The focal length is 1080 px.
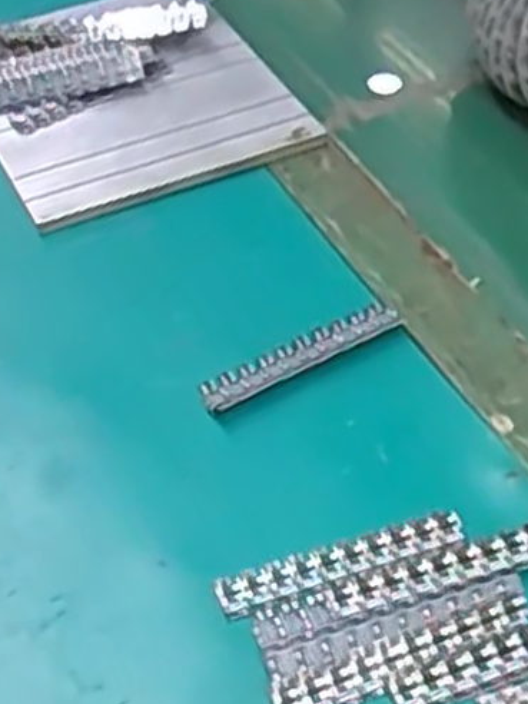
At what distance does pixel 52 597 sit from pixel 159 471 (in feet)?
0.26

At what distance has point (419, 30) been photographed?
1.02 m

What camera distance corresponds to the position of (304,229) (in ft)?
1.94

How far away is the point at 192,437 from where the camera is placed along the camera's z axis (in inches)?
19.53

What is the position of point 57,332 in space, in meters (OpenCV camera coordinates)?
(-0.104, -0.009, 0.540)

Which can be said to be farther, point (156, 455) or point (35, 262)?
point (35, 262)

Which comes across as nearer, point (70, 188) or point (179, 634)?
point (179, 634)

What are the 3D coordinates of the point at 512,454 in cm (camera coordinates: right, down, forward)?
(11.2, 4.7, 49.3)

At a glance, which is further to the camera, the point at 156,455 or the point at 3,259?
the point at 3,259

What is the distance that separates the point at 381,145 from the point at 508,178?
0.253 ft

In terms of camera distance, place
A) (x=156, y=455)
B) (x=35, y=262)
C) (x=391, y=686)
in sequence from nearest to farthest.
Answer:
(x=391, y=686) < (x=156, y=455) < (x=35, y=262)

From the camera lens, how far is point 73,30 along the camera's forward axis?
68.8 cm

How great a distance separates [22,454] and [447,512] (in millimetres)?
191

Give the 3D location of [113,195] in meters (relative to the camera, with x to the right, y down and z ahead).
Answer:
(-0.085, -0.087, 0.612)

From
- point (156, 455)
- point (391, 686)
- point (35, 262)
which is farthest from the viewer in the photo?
point (35, 262)

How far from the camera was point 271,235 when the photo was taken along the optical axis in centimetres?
58.6

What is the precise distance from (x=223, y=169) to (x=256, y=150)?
0.98 inches

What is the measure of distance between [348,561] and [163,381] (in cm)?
12.9

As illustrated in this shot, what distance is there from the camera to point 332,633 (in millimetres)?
419

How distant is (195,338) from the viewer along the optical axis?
1.751 feet

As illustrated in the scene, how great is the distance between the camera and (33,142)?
63.8cm

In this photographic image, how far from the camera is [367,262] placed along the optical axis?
58.2 centimetres

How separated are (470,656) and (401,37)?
711 mm
